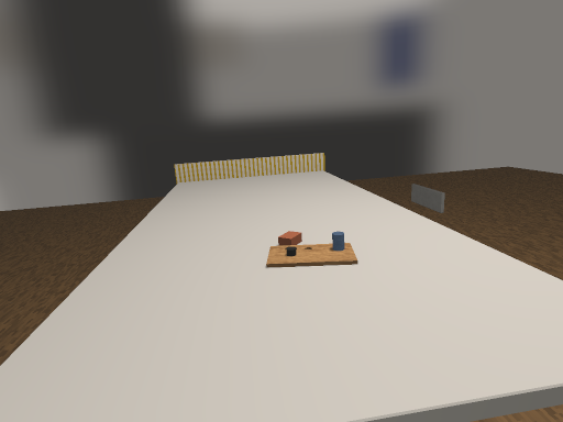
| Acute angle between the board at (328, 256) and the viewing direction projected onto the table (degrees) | 86° |
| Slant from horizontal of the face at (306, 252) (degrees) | 1° |
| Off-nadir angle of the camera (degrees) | 76° |
